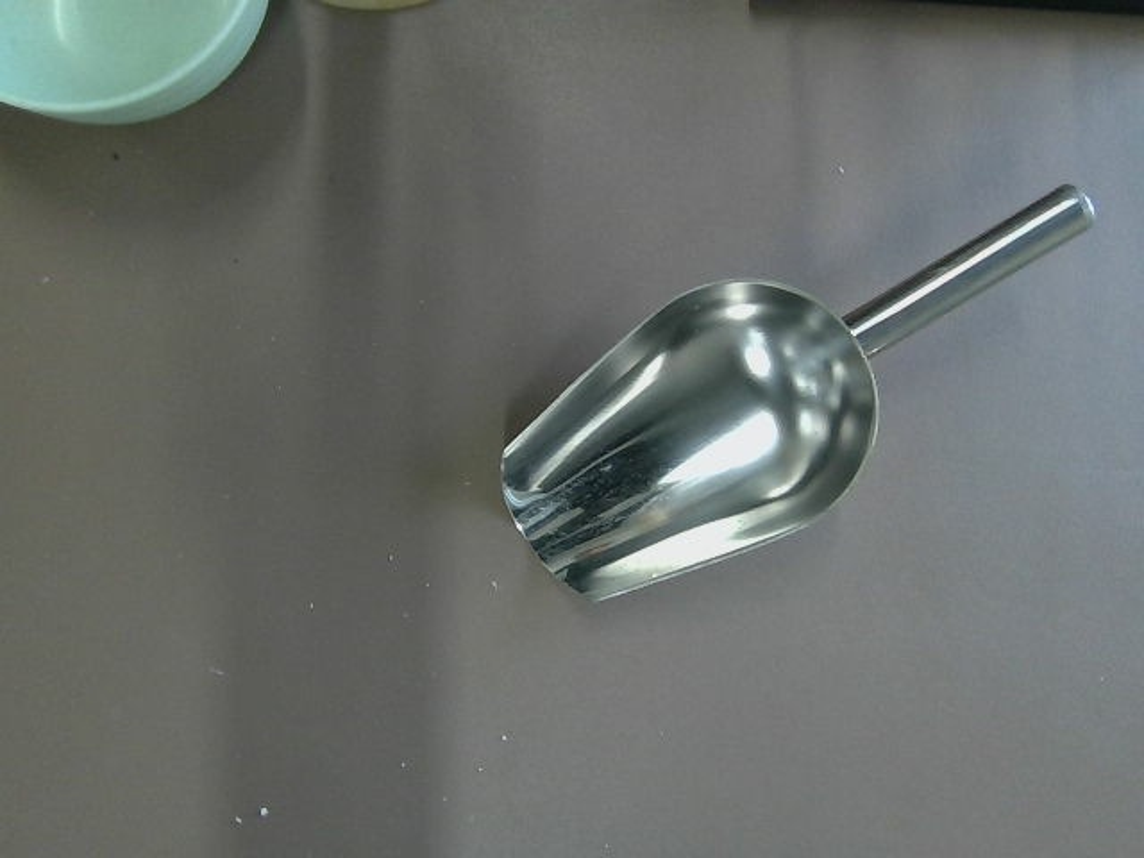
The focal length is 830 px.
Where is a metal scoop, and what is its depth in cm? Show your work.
Pixel: (724, 420)
Edge pixels: (739, 281), (868, 450)
Size in the image = sqrt((868 - 739)^2 + (450 - 281)^2) = 213 px
True size: about 7.9 cm
Distance from the camera = focal length * true size / size in the image = 830 * 7.9 / 213 = 30.8 cm
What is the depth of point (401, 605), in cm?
34.0
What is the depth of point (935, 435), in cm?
34.6
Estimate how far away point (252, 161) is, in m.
0.34
